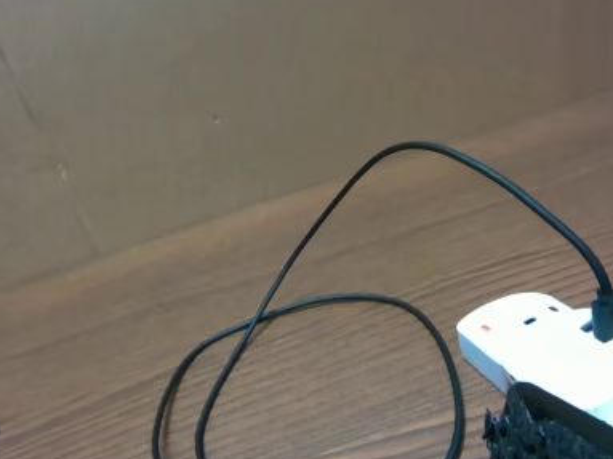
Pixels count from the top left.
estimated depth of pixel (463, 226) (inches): 18.6
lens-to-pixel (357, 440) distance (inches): 12.1
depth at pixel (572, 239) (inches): 9.8
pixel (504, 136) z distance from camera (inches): 24.2
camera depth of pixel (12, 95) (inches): 21.2
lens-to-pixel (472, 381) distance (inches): 12.8
